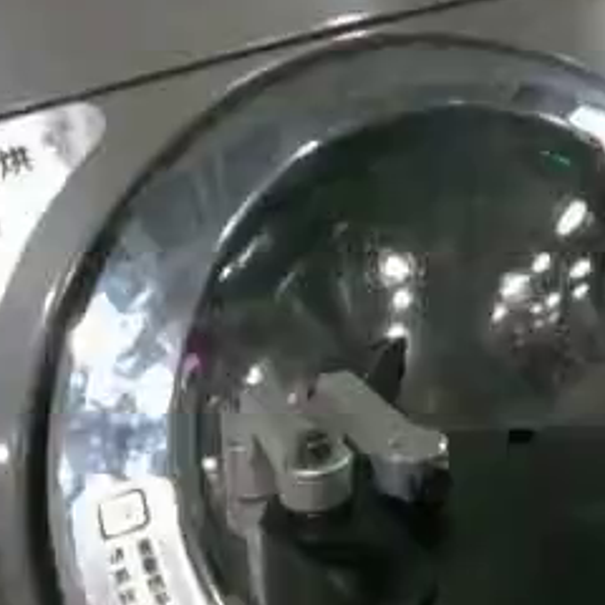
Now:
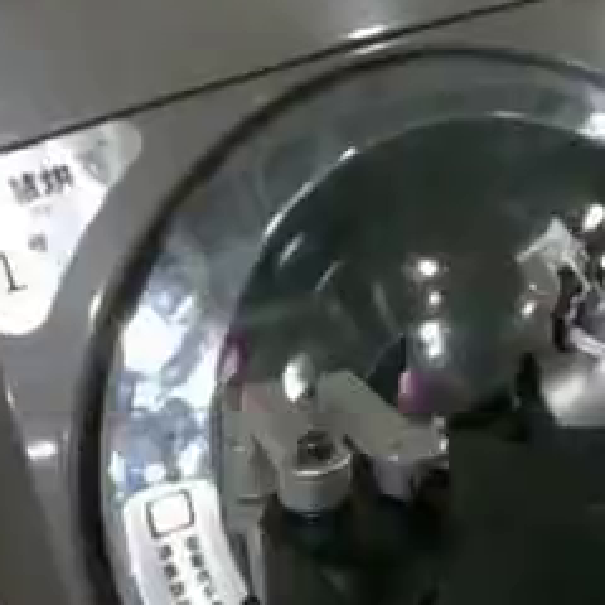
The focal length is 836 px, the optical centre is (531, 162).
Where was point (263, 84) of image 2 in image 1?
[235, 68]
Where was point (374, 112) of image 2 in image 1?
[351, 98]
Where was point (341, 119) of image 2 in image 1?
[317, 106]
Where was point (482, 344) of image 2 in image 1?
[457, 343]
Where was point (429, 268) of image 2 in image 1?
[404, 263]
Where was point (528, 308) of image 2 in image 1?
[505, 307]
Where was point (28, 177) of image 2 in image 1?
out of view
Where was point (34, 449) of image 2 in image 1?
out of view
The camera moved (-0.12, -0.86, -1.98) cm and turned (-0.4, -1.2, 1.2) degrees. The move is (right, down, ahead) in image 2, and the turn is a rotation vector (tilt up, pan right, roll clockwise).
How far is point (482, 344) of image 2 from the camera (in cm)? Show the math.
Same point in image 1: (457, 343)
Lens distortion: small
Without the rotation = (457, 343) rotated by (0.4, 1.2, -1.2) degrees = (478, 338)
Shift in y = 338 − 344 = -6 px, too small to triangulate
Depth by eye ≈ 63.7 cm
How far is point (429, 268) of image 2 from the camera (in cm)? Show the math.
Same point in image 1: (404, 263)
Lens distortion: small
Without the rotation = (404, 263) rotated by (0.4, 1.2, -1.2) degrees = (424, 259)
Shift in y = 259 − 268 = -9 px, too small to triangulate
Depth by eye ≈ 63.9 cm
